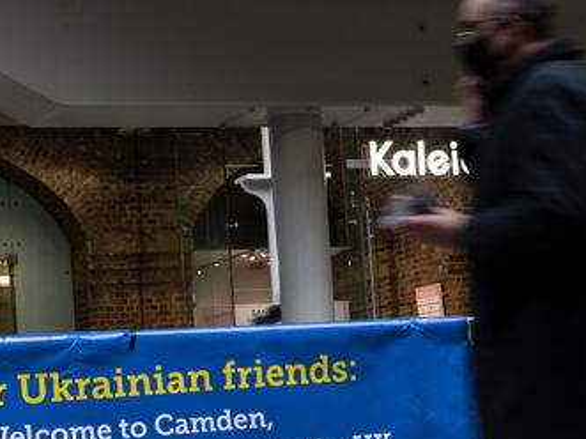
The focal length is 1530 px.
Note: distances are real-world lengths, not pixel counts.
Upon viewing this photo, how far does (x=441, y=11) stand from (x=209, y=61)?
1.49 m

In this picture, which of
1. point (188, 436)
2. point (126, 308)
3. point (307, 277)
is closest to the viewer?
point (188, 436)

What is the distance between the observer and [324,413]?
15.6ft

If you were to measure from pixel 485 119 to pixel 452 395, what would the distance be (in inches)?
63.2

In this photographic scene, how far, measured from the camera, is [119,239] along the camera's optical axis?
1893 centimetres

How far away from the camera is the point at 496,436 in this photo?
10.9 feet

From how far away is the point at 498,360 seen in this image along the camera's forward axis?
3.34 meters

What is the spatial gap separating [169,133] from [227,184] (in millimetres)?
5350

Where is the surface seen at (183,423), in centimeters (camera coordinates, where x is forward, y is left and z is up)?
(457, 33, -61)

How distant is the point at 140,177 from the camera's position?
19138 mm

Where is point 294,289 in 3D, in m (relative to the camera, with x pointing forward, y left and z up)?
(9.23, -0.01, -0.42)

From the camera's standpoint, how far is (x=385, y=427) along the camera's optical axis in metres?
4.81

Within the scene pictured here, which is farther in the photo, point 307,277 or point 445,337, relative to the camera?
point 307,277

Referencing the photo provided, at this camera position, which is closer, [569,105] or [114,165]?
[569,105]

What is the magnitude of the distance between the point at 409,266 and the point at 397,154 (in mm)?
1127

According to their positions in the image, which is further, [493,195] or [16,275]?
[16,275]

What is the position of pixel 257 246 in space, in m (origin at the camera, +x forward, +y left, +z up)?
(16.45, 0.38, -0.30)

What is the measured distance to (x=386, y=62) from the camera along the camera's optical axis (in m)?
8.99

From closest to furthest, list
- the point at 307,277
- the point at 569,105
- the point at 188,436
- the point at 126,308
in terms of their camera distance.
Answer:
the point at 569,105, the point at 188,436, the point at 307,277, the point at 126,308

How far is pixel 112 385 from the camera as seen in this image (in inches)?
178

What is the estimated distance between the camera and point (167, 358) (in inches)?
180

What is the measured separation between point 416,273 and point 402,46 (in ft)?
8.18

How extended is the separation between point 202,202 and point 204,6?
4843 mm
